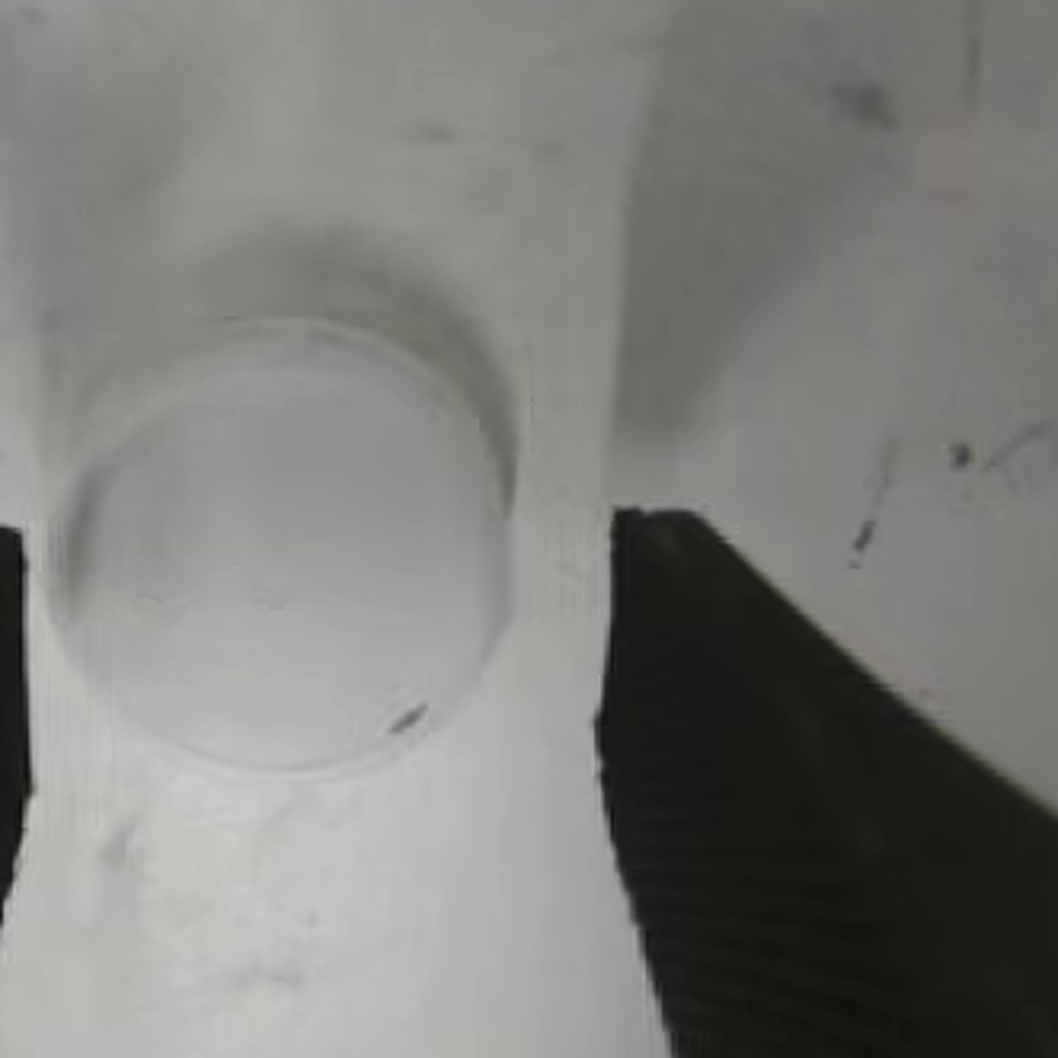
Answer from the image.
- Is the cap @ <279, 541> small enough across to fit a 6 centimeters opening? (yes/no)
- yes
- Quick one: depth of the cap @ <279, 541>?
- The camera depth at the cap @ <279, 541> is 12.8 centimeters.
